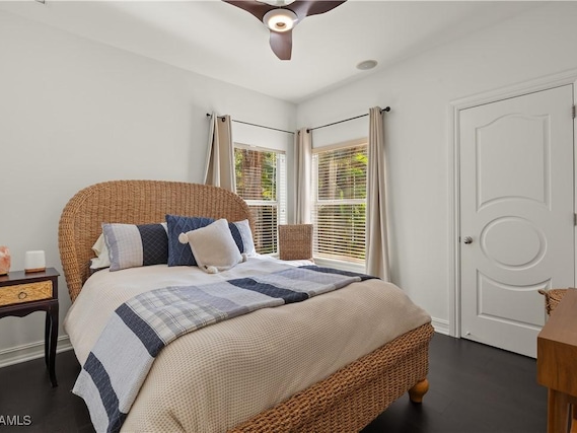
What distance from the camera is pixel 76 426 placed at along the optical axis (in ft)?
5.50

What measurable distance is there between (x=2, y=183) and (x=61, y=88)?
92 centimetres

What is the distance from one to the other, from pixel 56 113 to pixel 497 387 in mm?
3960

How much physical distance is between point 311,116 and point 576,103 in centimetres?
278

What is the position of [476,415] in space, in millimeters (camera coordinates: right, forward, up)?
(1065, 1764, -1129)

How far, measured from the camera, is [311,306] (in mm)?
1449

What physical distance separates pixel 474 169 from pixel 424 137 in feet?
1.93

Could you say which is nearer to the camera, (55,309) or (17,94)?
(55,309)

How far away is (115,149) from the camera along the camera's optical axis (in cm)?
294

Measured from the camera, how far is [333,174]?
4.17m

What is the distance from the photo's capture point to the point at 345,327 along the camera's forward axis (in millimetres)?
1456

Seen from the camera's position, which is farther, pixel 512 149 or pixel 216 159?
pixel 216 159

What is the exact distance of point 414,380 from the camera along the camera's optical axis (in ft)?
5.93

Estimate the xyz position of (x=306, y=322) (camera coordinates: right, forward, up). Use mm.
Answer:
(78, 1334, -460)

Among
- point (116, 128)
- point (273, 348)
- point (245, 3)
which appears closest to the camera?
point (273, 348)

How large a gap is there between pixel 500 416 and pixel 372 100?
3081 millimetres

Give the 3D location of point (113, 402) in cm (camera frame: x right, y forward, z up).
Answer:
(-62, 108, -65)

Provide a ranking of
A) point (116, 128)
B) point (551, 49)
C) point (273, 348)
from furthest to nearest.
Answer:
point (116, 128), point (551, 49), point (273, 348)

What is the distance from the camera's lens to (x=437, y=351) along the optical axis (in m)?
2.59

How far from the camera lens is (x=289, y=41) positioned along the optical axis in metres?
2.35

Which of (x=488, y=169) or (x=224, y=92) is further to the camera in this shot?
(x=224, y=92)

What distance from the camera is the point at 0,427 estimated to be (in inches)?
65.8

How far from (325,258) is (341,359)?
284 cm
